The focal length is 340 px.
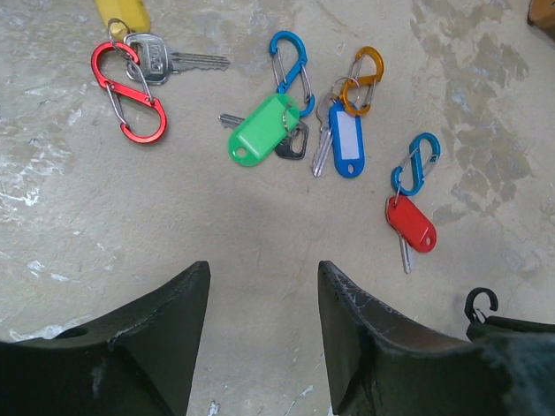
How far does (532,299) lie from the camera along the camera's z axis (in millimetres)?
270

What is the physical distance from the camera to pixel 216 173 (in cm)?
18.6

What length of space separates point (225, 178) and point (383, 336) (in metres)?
0.134

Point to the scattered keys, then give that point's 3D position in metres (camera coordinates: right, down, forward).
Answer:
(295, 149), at (0.011, -0.034, 0.204)

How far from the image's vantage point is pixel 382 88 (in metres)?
0.230

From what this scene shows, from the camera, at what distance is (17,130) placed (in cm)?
15.5

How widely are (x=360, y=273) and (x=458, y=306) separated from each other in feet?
0.286

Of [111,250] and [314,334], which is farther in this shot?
[314,334]

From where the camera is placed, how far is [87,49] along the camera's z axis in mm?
168

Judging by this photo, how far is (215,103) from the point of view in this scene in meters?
0.188

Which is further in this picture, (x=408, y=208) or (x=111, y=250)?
(x=408, y=208)

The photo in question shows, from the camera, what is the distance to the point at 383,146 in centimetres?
22.7

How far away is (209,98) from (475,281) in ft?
0.734

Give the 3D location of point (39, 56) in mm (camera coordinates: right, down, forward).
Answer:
(-111, -70, 160)

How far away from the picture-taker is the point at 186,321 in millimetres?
109

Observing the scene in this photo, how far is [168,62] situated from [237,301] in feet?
0.430

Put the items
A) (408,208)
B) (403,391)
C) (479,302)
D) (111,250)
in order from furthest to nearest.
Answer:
(479,302), (408,208), (111,250), (403,391)

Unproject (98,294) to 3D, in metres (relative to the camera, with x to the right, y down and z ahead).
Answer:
(-0.085, 0.041, 0.162)
